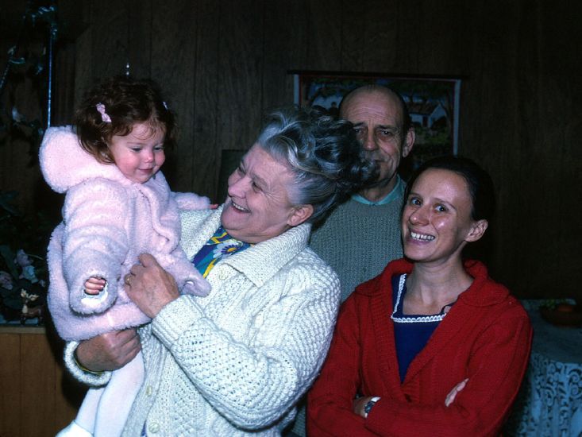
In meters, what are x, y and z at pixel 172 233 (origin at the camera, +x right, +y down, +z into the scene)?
(-0.33, 0.04, 1.62)

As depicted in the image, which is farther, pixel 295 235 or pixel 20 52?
pixel 20 52

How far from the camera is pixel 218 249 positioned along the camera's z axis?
1.65m

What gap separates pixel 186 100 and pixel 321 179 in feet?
7.04

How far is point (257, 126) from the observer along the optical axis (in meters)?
3.66

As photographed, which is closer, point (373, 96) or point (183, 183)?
point (373, 96)

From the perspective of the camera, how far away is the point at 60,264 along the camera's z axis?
61.5 inches

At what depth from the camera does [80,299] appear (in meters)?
1.37

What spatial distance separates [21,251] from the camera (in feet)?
8.61

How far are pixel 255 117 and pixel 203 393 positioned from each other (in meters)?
2.54

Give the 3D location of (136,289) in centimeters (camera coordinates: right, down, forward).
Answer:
(-39, 18, 146)

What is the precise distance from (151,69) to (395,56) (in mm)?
1576

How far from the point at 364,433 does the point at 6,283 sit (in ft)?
6.18

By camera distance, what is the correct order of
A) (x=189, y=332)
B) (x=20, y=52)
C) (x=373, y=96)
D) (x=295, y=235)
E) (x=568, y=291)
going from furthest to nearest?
(x=568, y=291) → (x=20, y=52) → (x=373, y=96) → (x=295, y=235) → (x=189, y=332)

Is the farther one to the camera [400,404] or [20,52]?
[20,52]

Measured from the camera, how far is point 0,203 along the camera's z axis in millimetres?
2623

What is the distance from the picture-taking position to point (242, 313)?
1.46 meters

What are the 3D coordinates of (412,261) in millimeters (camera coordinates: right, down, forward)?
(393, 137, 1852)

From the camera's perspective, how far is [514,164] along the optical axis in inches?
157

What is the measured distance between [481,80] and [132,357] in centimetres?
317

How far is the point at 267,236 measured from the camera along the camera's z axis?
1.68 meters

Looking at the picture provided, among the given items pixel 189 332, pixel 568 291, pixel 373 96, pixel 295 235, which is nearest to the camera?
pixel 189 332

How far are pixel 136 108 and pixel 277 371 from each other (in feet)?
2.61
